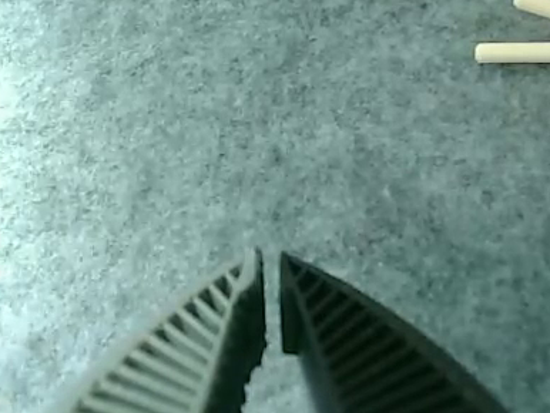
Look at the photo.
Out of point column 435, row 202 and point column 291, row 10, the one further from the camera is point column 291, row 10.
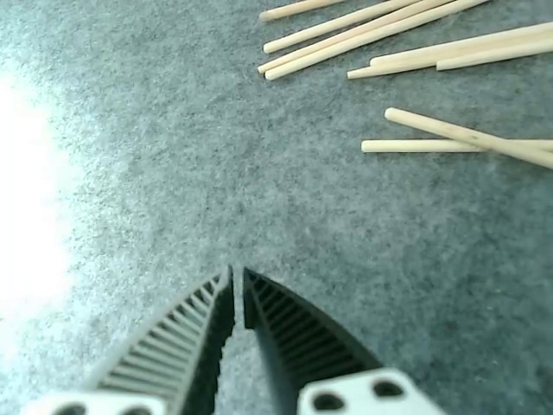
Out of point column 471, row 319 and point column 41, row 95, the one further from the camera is point column 41, row 95.
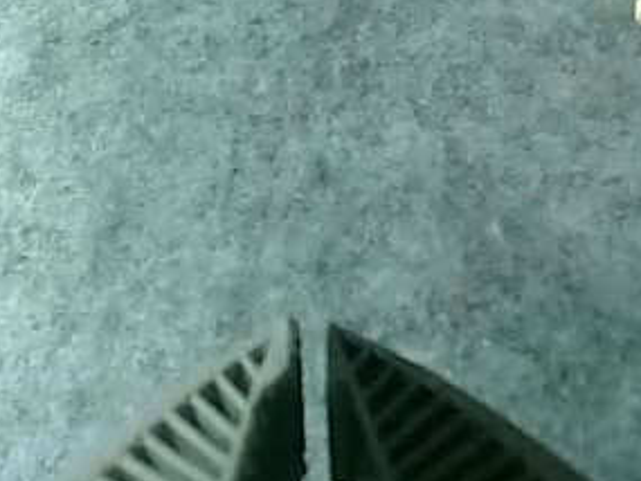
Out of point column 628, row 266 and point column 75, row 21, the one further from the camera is point column 75, row 21.
